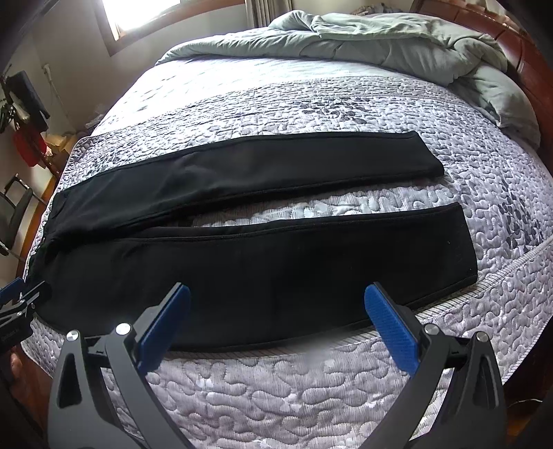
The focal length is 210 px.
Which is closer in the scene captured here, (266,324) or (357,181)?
(266,324)

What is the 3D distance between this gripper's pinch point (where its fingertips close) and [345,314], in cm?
10.5

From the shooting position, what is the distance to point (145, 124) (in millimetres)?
512

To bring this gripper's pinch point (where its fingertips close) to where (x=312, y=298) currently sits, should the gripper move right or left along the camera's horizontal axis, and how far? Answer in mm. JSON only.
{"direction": "right", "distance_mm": 34}

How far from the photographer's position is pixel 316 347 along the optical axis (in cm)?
18.2

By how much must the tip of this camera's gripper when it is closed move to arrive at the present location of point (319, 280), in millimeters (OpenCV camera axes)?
(41, 19, 82)

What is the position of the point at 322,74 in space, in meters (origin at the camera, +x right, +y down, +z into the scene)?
(0.139, -0.478, 0.528)

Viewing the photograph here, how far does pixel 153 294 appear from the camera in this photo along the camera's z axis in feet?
0.703

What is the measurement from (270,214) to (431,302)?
22.8 centimetres

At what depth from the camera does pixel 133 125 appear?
535mm

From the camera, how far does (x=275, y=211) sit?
0.878 feet

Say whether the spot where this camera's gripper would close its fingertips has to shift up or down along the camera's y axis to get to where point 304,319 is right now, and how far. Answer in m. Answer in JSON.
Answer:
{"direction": "down", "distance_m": 0.054}

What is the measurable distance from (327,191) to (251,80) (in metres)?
0.555

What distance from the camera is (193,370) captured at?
6.91 inches

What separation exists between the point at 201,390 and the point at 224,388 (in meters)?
0.027

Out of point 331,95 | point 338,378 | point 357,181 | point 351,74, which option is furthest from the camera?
point 351,74

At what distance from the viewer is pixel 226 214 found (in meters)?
0.275

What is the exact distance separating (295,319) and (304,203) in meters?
0.137

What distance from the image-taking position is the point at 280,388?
16.2 cm

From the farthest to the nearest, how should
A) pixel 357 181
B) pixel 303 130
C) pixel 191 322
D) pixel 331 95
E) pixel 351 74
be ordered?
pixel 351 74 > pixel 331 95 > pixel 303 130 > pixel 357 181 > pixel 191 322

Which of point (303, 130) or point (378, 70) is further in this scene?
point (378, 70)

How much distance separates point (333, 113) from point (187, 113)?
15.40 inches

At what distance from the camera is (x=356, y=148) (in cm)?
29.9

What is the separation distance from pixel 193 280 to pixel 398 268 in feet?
0.754

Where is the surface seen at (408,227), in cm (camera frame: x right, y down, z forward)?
(16.0, 0.0, 22.6)

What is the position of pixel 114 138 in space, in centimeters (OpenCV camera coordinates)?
(-54.9, -29.9, 50.8)
